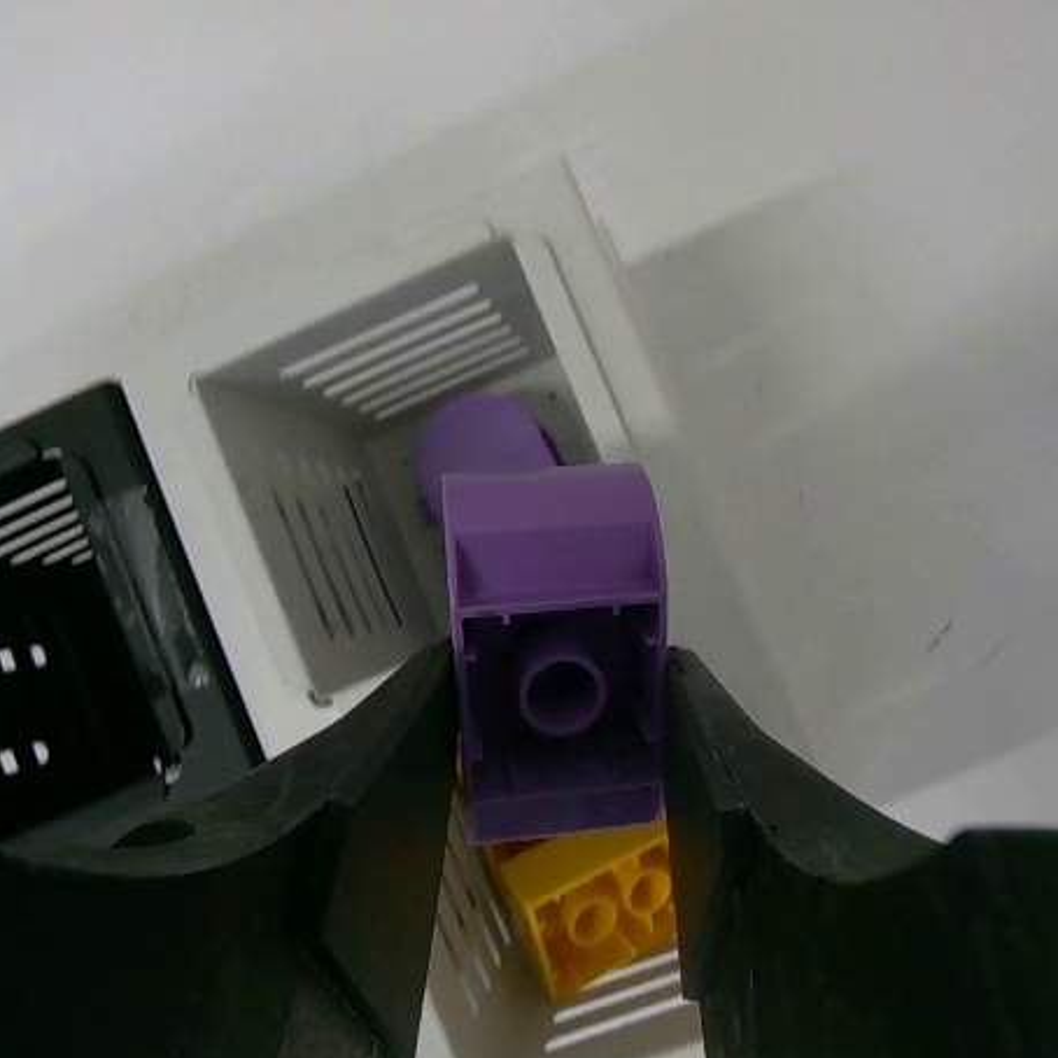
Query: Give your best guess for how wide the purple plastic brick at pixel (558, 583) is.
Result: ~32 mm
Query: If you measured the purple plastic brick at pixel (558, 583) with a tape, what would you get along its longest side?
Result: ~59 mm
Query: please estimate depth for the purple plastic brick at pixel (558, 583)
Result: ~139 mm
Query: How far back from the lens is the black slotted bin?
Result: ~269 mm
